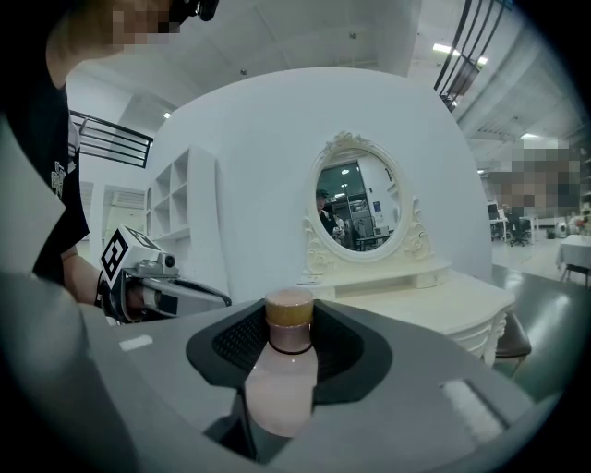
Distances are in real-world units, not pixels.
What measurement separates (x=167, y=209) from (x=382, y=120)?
1.754 metres

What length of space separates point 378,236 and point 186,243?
1.430m

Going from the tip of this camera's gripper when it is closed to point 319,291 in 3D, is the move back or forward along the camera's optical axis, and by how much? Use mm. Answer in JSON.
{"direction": "forward", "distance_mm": 505}

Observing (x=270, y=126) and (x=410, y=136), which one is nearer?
(x=410, y=136)

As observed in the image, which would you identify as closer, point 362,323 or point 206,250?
point 362,323

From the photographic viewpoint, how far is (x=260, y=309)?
0.306 ft

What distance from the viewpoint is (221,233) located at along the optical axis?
1.001 m

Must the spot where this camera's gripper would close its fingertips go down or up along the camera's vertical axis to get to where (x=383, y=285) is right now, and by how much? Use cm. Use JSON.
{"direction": "down", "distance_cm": 20.2}

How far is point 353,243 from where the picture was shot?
715 millimetres

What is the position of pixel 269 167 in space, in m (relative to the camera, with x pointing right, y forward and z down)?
(-0.169, 0.858, -0.430)

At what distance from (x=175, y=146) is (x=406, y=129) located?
7.528 feet

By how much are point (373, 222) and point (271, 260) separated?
64.3 centimetres

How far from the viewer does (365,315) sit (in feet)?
0.234

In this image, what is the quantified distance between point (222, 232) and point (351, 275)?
0.933 metres

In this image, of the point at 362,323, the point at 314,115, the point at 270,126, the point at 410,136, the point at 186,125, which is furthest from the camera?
the point at 186,125

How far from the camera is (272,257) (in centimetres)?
86.3

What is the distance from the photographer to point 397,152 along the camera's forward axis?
0.578 meters

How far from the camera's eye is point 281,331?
89 mm

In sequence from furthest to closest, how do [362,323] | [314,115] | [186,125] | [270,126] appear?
1. [186,125]
2. [270,126]
3. [314,115]
4. [362,323]

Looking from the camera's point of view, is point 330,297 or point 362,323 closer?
point 362,323

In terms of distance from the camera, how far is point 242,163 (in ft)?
3.077

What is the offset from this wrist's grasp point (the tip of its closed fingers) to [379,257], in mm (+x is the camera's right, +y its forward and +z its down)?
(425, 523, 66)

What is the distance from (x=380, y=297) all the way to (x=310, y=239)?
441 mm

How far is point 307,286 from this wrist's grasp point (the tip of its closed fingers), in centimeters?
55.7

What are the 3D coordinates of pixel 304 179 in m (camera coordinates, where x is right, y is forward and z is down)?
(0.054, 0.776, -0.310)

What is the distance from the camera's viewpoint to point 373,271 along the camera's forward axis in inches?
25.18

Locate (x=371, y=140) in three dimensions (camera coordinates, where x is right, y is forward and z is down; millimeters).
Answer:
(409, 611, -493)
